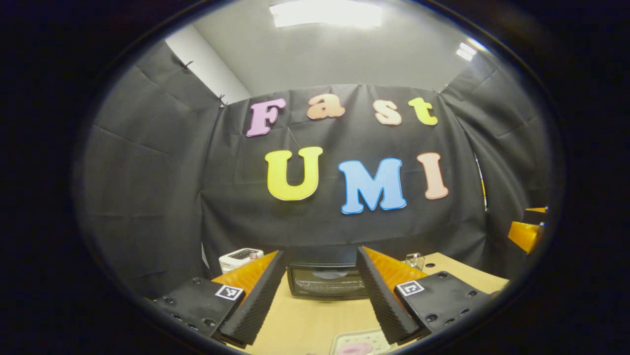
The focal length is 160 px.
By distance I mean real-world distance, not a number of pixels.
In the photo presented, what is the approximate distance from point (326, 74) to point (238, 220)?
2.672 meters

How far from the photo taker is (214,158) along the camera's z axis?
0.975 meters

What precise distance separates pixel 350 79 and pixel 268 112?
1.902 m

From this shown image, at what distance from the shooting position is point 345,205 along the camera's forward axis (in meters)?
0.834

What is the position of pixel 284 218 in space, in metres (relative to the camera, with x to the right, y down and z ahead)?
(-0.174, 0.243, 0.852)

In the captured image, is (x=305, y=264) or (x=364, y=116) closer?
(x=305, y=264)

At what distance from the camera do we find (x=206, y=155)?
97.6cm

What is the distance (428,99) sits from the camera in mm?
932

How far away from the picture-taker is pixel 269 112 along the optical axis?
1.095 meters

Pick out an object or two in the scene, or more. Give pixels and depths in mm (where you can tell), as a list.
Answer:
- wooden table (310, 320)
- white toaster (238, 257): 583 mm
- black electric oven (326, 281): 454 mm

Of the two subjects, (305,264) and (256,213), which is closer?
(305,264)

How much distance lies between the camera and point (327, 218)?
2.727 feet

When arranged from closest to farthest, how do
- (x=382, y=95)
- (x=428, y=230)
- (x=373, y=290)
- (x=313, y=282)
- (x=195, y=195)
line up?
(x=373, y=290), (x=313, y=282), (x=428, y=230), (x=195, y=195), (x=382, y=95)

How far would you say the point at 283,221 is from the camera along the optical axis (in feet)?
2.791

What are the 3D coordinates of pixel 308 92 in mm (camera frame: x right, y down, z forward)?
(-51, -827, 1116)

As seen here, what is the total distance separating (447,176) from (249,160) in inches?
52.20

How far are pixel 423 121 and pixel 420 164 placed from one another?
1.402 feet

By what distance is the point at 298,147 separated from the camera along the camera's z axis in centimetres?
96.0
